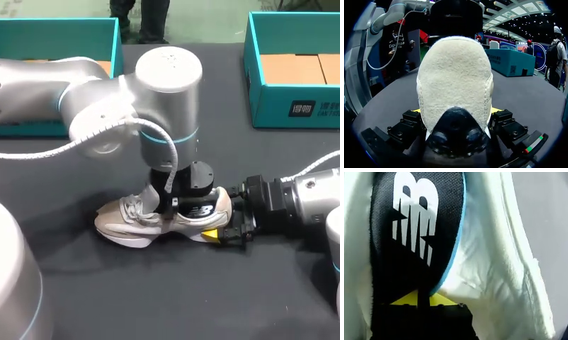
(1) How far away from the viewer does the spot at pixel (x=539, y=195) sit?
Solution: approx. 16.5 centimetres
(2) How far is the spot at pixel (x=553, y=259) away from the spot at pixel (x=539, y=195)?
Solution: approx. 9.6 centimetres
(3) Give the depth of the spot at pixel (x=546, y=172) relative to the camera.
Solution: approx. 16.6 centimetres
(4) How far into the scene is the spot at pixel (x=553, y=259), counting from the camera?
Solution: approx. 18.7 centimetres
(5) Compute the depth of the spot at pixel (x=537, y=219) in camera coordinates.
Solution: approx. 16.7 centimetres
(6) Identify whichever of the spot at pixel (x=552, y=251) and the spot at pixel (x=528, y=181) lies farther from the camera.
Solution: the spot at pixel (x=552, y=251)
